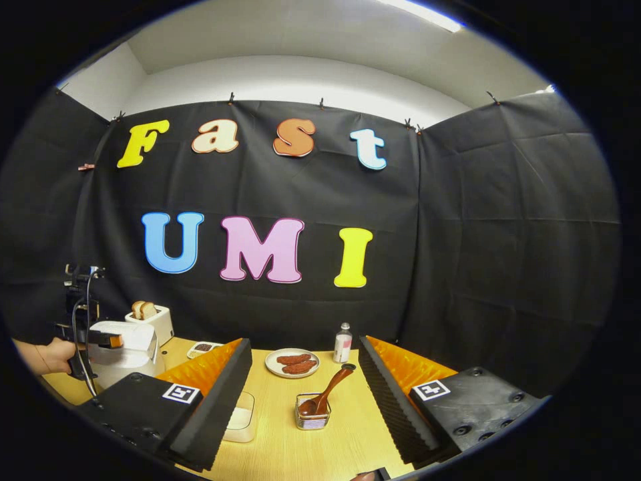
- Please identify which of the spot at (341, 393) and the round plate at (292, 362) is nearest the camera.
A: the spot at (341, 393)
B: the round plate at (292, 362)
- A
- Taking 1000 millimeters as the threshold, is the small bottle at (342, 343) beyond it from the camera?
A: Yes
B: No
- B
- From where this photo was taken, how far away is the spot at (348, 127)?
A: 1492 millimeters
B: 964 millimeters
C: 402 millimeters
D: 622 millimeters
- B
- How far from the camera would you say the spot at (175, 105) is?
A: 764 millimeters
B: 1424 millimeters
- A
